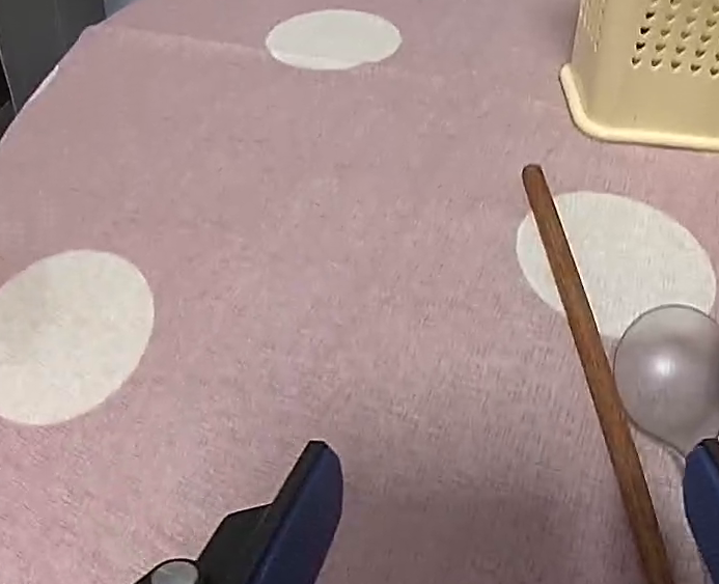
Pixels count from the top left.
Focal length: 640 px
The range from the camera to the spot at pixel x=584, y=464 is 15 centimeters.
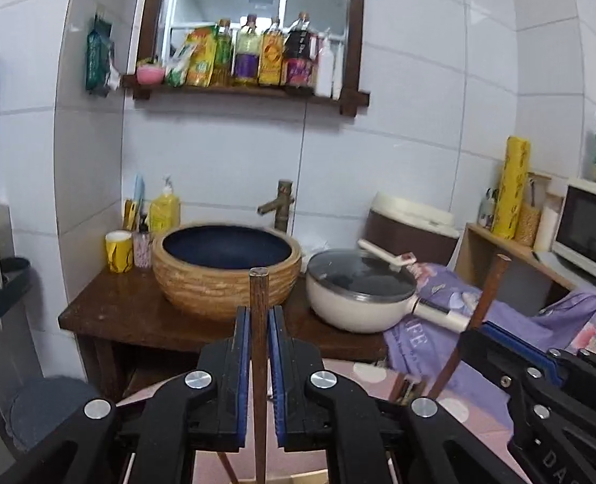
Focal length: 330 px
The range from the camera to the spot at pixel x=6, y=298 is 47 centimeters.
